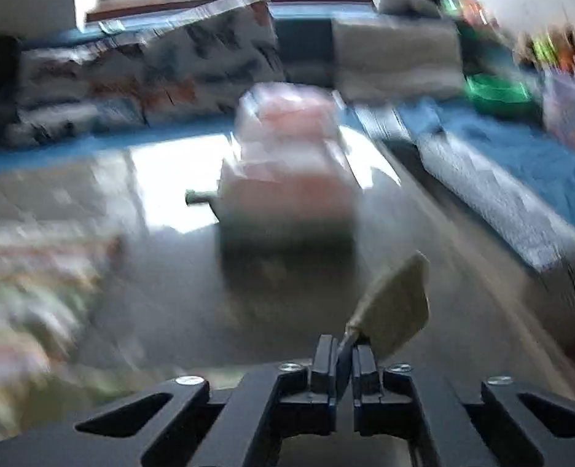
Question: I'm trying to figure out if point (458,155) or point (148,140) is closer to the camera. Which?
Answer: point (458,155)

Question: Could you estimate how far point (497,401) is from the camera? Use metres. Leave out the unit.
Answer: 0.08

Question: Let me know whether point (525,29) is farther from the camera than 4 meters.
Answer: no

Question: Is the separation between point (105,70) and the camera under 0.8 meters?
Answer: no

